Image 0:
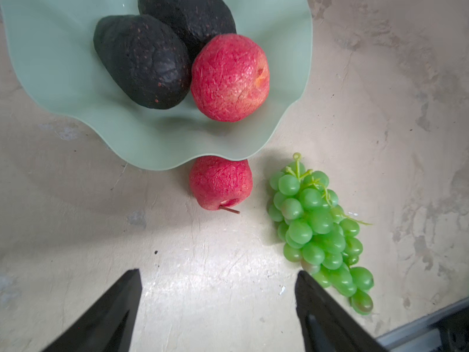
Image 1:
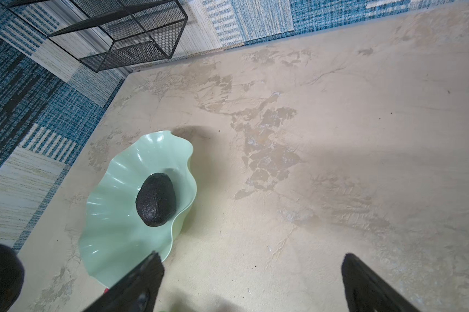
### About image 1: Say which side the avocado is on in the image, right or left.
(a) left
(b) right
(a)

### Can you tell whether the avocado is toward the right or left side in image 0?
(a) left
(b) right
(a)

